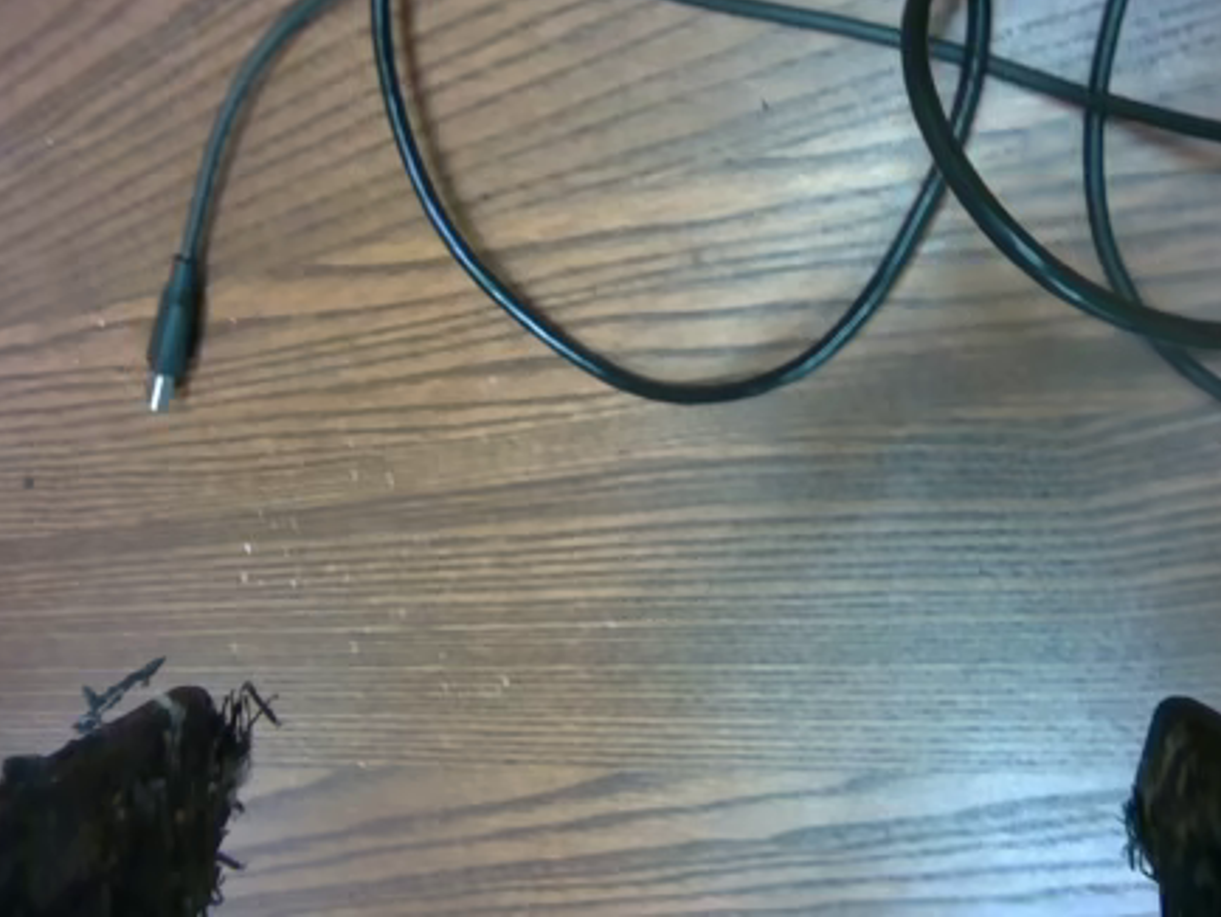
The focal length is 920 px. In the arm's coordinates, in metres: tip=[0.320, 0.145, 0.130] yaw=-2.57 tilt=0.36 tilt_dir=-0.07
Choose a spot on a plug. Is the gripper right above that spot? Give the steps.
Plug: pixel (181, 299)
Where the gripper would land: (867, 433)
Error right in the image ≈ -0.205 m
Error up in the image ≈ 0.026 m
Image right, in the arm's axes = (cos(yaw), sin(yaw)) = (cos(-2.57), sin(-2.57)) = (-0.841, -0.541)
Image up, in the arm's axes = (-sin(yaw), cos(yaw)) = (0.541, -0.841)
Move = error right × image right + error up × image up = -0.205 × (-0.841, -0.541) + 0.026 × (0.541, -0.841) = (0.186, 0.089) m
New position = tip + move = (0.320, 0.145) + (0.186, 0.089) = (0.506, 0.234) m
Length of the move = √(0.186² + 0.089²) = 0.206 m
Lined up (within 0.02 m)? 0.206 ≥ 0.02, so no
